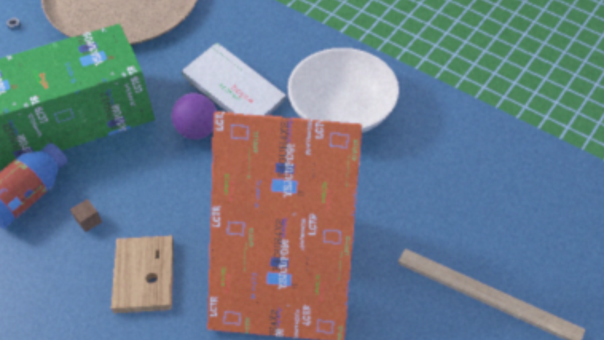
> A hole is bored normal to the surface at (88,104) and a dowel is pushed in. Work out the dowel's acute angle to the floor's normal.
about 90°
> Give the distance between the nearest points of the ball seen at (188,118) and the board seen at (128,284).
about 13.8cm
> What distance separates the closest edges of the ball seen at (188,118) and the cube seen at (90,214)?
about 13.9cm
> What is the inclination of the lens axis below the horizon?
about 53°
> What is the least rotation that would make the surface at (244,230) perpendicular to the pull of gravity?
about 49°
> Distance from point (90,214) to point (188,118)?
about 16.4cm
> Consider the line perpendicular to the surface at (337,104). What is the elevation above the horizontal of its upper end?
about 90°
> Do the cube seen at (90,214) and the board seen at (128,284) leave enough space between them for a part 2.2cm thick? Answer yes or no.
yes
